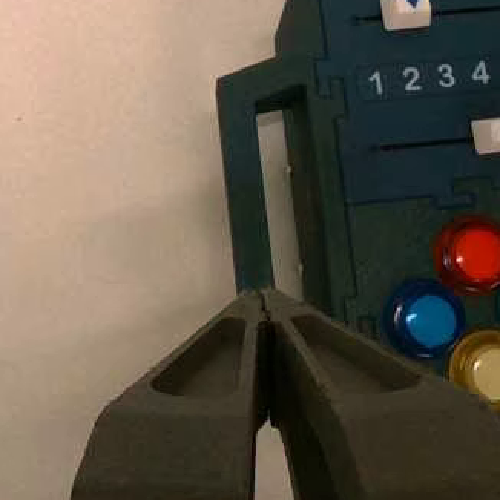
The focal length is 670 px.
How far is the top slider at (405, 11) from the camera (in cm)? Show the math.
Real size ≈ 2.0 cm
Endpoints: (381, 13), (431, 9)
Size in the image = √((431 - 381)² + (13 - 9)²) = 50 px
Distance = focal length × real size / size in the image = 670 × 2.0 / 50 = 26.8 cm
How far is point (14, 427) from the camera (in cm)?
34.6
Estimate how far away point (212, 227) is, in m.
0.360
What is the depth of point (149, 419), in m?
0.082
